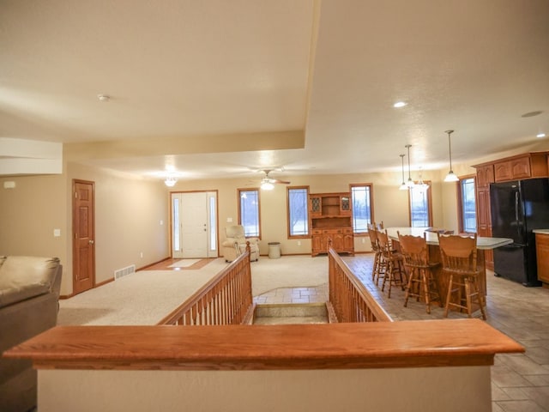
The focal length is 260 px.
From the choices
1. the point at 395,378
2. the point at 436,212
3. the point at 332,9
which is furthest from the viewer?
the point at 436,212

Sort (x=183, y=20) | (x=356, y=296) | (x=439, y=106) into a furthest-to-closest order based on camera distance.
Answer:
(x=439, y=106), (x=356, y=296), (x=183, y=20)

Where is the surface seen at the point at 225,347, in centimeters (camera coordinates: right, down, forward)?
(-15, 43, 79)

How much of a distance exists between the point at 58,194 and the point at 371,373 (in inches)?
222

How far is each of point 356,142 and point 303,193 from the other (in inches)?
161

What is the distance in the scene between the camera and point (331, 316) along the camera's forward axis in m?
3.60

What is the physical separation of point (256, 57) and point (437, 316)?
12.1 feet

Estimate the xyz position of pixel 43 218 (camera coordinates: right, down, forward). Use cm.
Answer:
(-407, 22, 462)

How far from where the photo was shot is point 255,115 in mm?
3430

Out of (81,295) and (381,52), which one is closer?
(381,52)

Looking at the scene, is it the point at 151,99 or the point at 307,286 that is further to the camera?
the point at 307,286

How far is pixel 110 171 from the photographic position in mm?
5816

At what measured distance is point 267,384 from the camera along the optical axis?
0.79 m

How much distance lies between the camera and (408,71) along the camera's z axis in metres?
2.05

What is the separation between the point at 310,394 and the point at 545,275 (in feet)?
18.2

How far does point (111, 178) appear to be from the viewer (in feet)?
19.2

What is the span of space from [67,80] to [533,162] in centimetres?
665

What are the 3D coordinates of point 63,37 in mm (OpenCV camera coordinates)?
(-1480, -1180, 1838)

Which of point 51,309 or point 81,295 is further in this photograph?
point 81,295

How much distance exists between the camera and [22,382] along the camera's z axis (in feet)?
6.28

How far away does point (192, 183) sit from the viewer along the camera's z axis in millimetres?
8344

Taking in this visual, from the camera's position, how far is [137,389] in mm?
804

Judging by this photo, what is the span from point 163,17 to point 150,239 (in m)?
6.67
